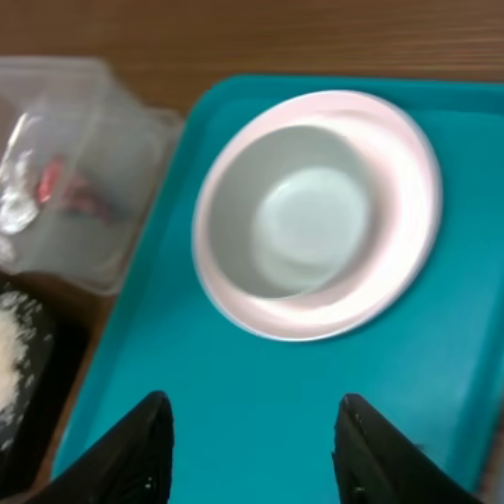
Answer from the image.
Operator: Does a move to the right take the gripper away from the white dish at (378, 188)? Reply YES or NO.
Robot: NO
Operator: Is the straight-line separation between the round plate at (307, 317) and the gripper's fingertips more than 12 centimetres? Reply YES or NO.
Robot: YES
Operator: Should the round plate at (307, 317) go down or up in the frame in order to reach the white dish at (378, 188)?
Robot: up
